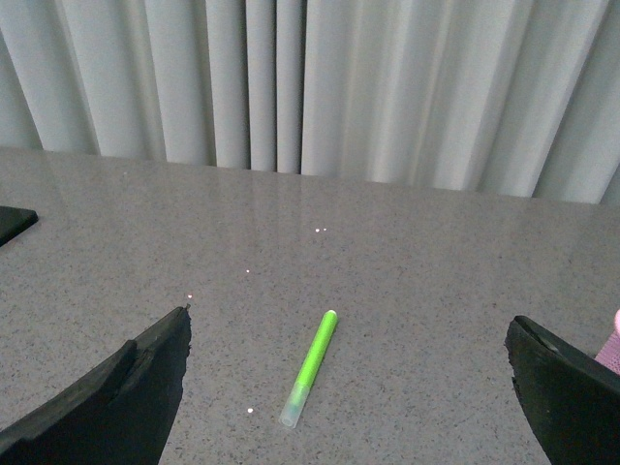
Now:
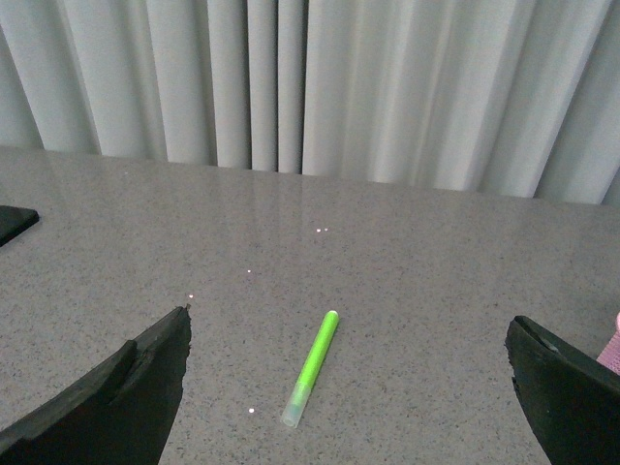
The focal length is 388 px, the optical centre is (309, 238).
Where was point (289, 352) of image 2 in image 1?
[287, 352]
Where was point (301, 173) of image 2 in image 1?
[300, 173]
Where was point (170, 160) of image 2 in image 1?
[169, 160]
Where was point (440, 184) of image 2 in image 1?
[439, 184]
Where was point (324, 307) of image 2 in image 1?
[322, 307]
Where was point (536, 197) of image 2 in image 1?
[534, 196]
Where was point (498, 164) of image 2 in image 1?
[497, 163]
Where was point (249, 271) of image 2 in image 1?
[248, 271]
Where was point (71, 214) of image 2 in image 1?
[70, 215]
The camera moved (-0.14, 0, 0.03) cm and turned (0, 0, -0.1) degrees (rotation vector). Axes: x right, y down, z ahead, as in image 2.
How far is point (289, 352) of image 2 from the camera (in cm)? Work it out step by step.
Match in image 1: (287, 352)
Lens distortion: small
With the camera's turn undone = (287, 352) rotated by (0, 0, 0.1) degrees = (287, 352)
Parallax in x = 287 - 289 = -2 px, too small to triangulate
Estimated depth ≈ 37.9 cm
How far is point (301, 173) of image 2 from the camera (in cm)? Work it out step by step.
Match in image 1: (300, 173)
Lens distortion: small
With the camera's turn undone = (300, 173) rotated by (0, 0, 0.1) degrees = (300, 173)
Parallax in x = 300 - 301 = -1 px, too small to triangulate
Estimated depth ≈ 75.0 cm
